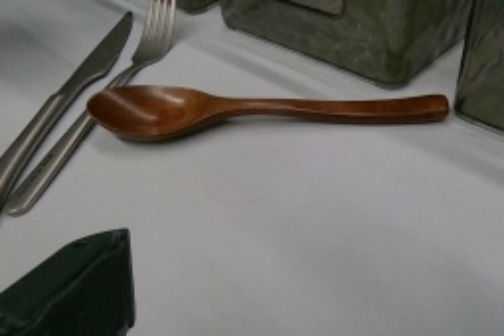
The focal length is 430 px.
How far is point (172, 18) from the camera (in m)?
0.297
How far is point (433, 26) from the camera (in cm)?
22.2
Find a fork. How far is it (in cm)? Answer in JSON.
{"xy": [157, 30], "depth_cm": 29.7}
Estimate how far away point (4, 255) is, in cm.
18.4
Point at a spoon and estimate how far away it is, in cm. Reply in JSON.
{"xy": [147, 111], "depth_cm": 21.8}
